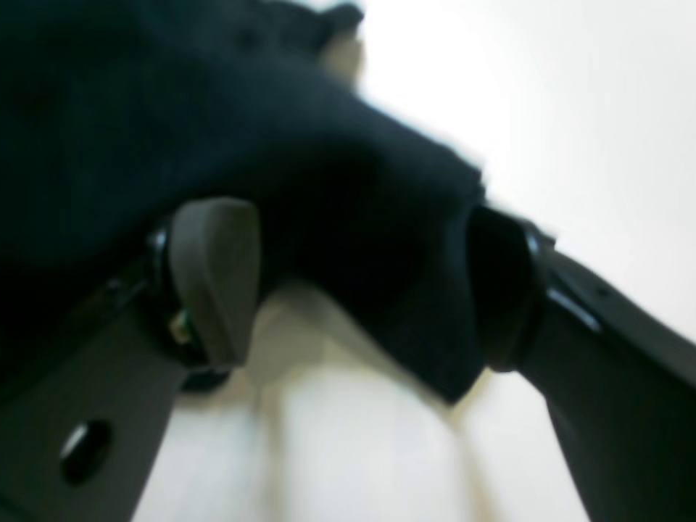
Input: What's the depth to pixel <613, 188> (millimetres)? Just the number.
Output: 184
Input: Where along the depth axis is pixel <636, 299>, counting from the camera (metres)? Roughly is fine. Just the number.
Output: 0.17
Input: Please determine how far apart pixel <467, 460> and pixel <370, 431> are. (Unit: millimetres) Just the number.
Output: 41
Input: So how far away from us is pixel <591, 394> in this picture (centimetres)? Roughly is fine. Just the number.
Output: 6
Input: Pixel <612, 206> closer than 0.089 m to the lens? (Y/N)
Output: N
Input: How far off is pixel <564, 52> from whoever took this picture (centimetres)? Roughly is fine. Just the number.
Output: 20
